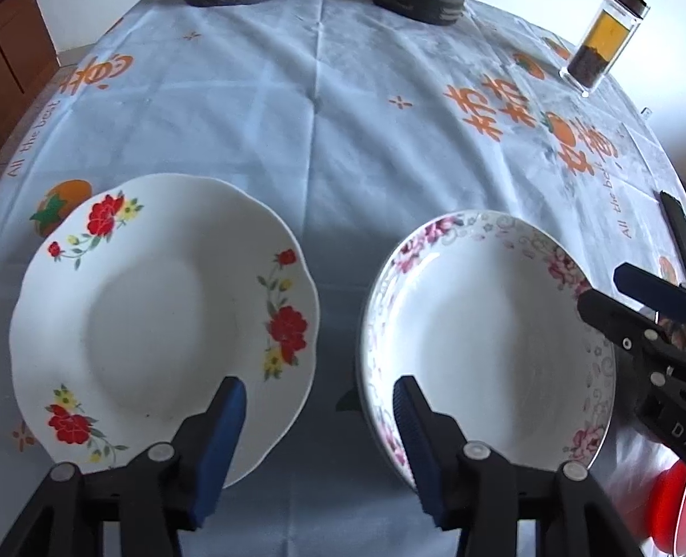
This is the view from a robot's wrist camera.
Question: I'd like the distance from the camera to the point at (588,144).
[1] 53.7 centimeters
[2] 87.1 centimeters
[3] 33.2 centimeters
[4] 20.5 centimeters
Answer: [3] 33.2 centimeters

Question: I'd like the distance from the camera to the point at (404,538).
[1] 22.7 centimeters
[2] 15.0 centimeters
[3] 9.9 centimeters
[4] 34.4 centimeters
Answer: [2] 15.0 centimeters

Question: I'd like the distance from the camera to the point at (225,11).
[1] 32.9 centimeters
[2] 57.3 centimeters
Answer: [1] 32.9 centimeters

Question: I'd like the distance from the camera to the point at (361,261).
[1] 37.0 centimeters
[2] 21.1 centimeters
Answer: [2] 21.1 centimeters

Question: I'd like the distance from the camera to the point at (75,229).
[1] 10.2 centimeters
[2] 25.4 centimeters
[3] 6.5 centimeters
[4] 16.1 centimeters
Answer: [4] 16.1 centimeters

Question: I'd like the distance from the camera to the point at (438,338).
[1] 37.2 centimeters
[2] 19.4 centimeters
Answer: [2] 19.4 centimeters

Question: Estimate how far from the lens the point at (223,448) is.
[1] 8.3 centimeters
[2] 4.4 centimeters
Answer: [1] 8.3 centimeters

